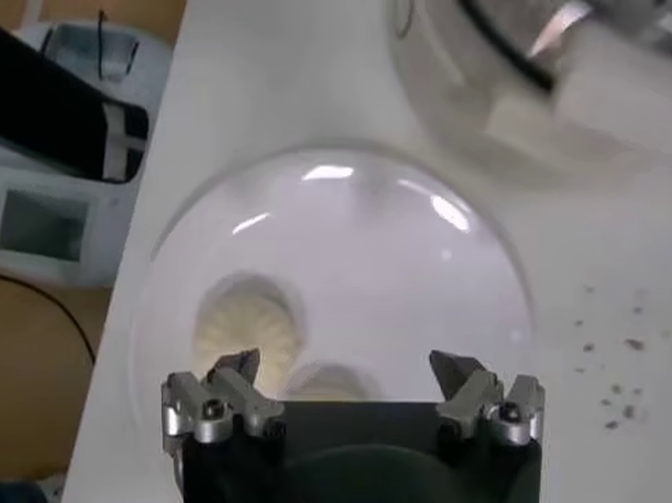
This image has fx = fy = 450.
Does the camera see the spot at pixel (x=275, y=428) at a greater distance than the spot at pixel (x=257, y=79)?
No
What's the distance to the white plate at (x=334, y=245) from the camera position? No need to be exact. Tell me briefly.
Around 0.38 meters.
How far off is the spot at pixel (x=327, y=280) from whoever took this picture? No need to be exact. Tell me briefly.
Somewhere near 0.38 meters.
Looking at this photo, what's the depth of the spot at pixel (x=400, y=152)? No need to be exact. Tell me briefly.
That's 0.41 meters.
